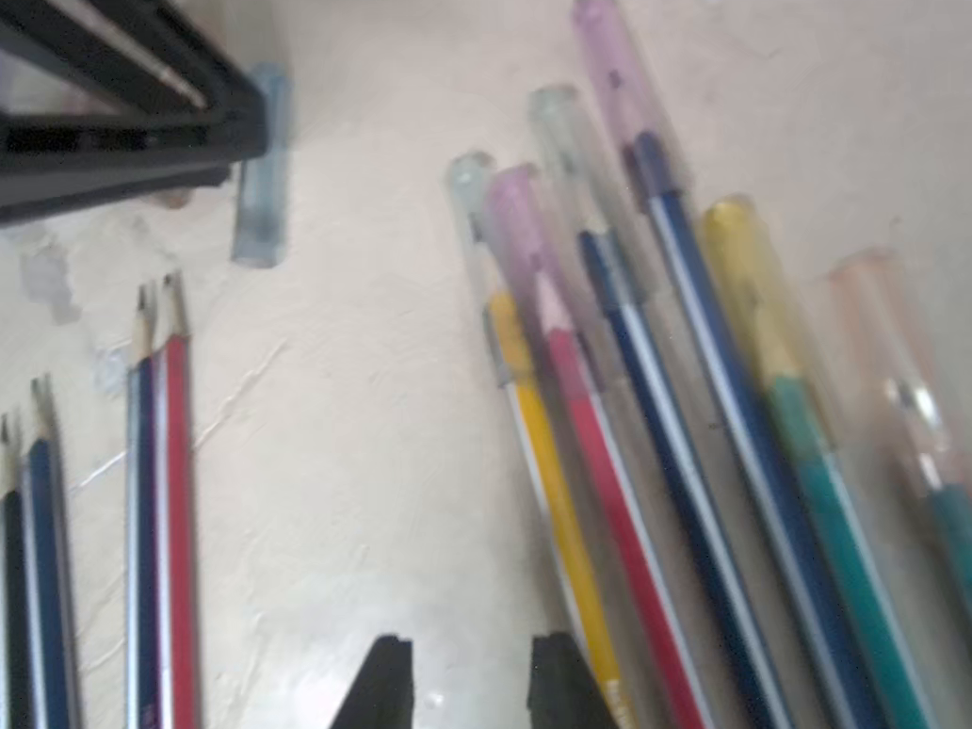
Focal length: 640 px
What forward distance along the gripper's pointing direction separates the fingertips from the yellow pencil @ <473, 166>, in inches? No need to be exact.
3 inches.
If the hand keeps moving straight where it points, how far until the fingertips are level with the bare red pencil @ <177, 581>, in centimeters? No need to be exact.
4 centimeters.
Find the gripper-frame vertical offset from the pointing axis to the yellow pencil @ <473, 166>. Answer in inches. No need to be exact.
Up 2 inches.
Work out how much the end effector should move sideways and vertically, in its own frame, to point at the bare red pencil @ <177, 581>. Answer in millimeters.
Left 67 millimeters; down 24 millimeters.
